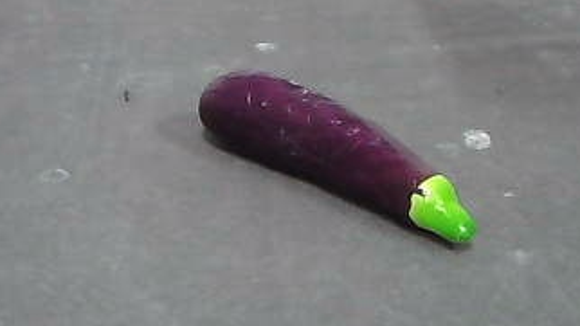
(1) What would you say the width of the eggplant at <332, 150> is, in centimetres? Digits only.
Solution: 4.0
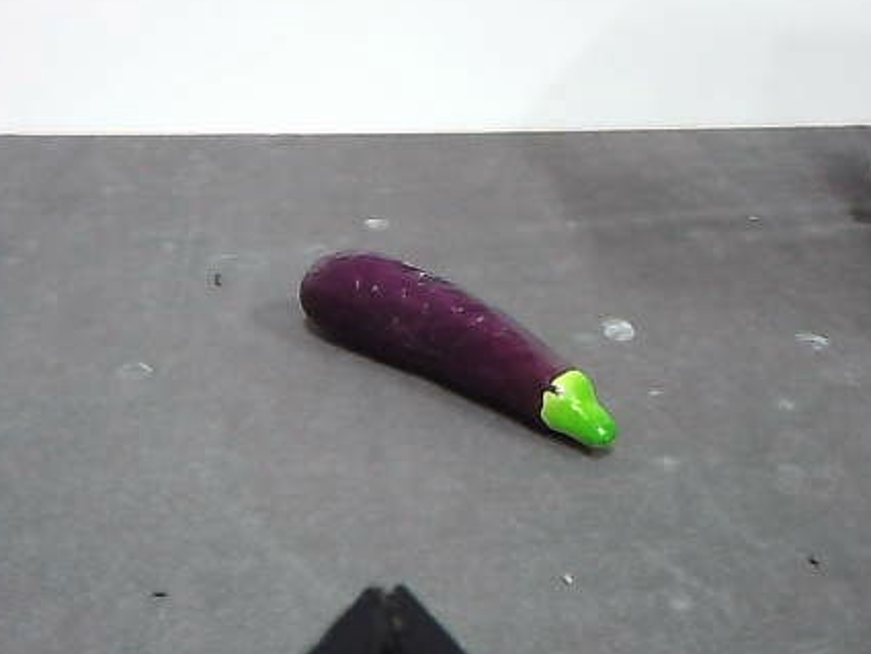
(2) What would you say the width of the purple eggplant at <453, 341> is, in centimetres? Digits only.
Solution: 4.0
